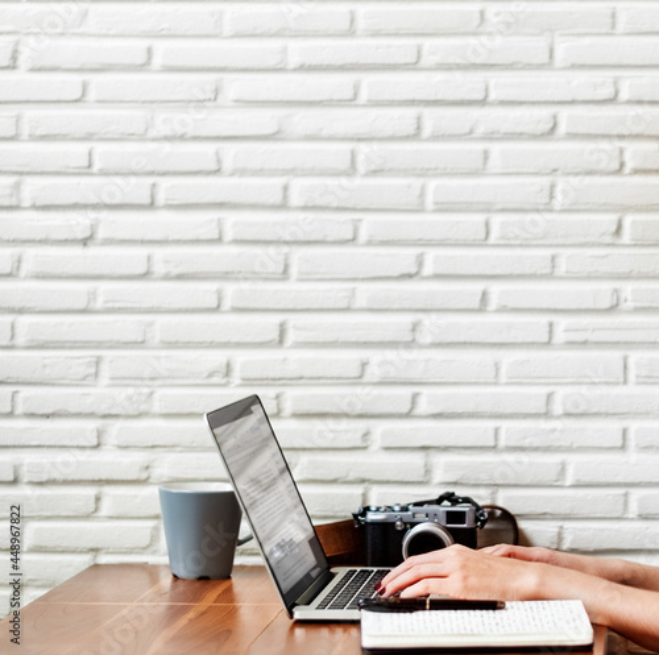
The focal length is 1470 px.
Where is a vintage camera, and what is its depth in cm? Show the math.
Location: (418, 527)
Edge pixels: (364, 538), (487, 514)
Apparent span = √((487 - 364)² + (538 - 514)²) = 125 px
Physical span ≈ 12.8 cm
Depth = focal length · physical span / apparent span = 1470 · 12.8 / 125 = 150.5 cm
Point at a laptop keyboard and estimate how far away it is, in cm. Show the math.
Location: (353, 588)
Edge pixels: (316, 608), (388, 568)
Apparent span = √((388 - 316)² + (608 - 568)²) = 82 px
Physical span ≈ 7.9 cm
Depth = focal length · physical span / apparent span = 1470 · 7.9 / 82 = 141.6 cm
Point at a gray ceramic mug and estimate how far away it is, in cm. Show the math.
Location: (200, 527)
Edge pixels: (194, 483), (206, 577)
Apparent span = √((206 - 194)² + (577 - 483)²) = 95 px
Physical span ≈ 10.0 cm
Depth = focal length · physical span / apparent span = 1470 · 10.0 / 95 = 154.7 cm
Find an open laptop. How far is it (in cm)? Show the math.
Location: (285, 519)
Edge pixels: (224, 409), (340, 620)
Apparent span = √((340 - 224)² + (620 - 409)²) = 241 px
Physical span ≈ 23.3 cm
Depth = focal length · physical span / apparent span = 1470 · 23.3 / 241 = 142.1 cm
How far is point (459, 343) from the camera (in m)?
1.64
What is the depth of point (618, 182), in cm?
163.5
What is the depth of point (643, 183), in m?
1.64
